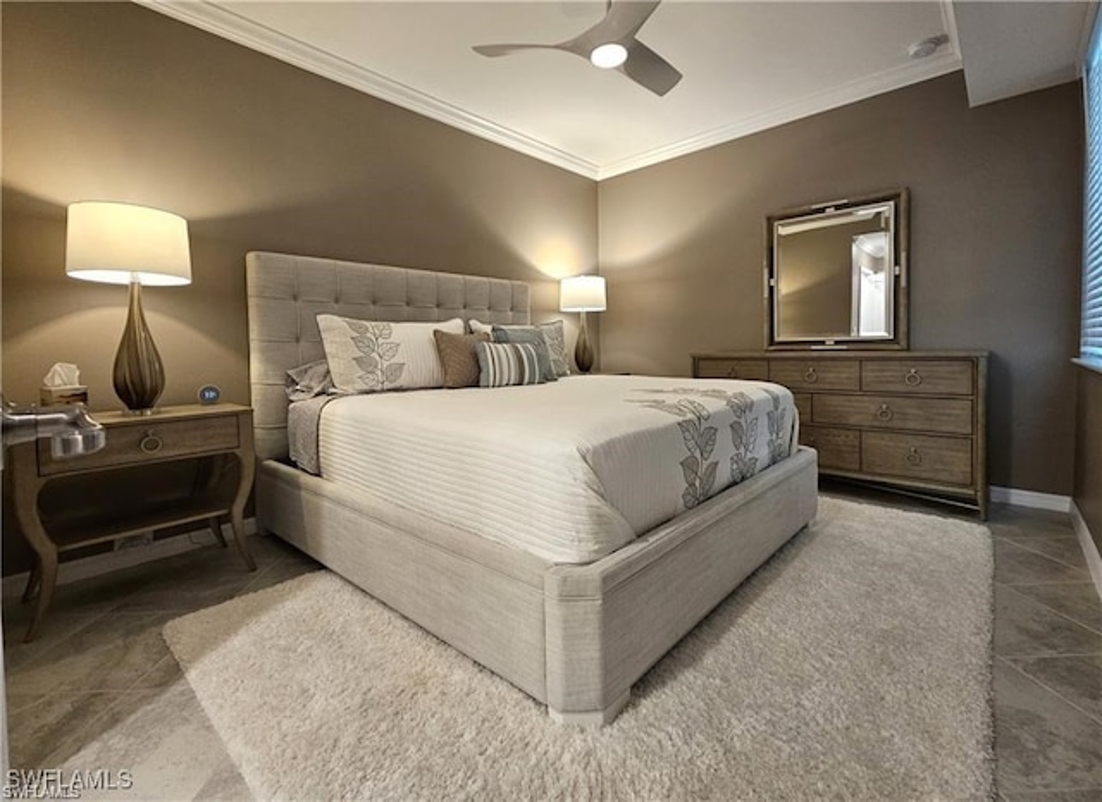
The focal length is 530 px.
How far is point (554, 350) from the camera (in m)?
3.453
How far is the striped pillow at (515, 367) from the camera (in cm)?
284.8
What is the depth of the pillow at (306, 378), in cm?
268.0
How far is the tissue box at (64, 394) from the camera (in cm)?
191.1
